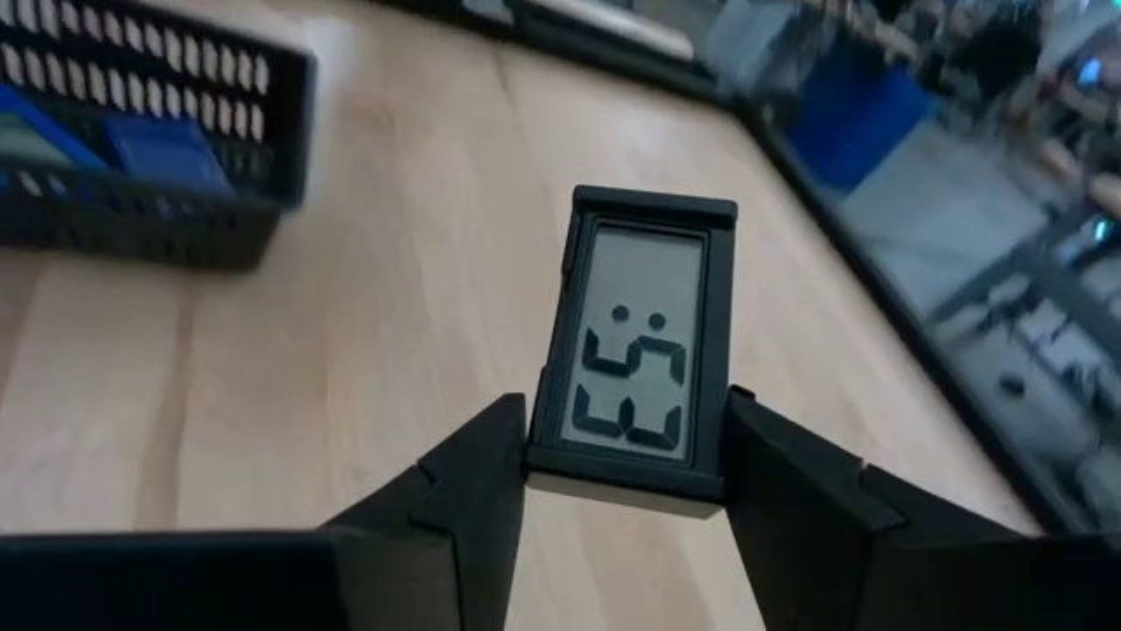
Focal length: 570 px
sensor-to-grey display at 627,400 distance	93 mm.
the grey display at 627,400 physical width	20 mm.
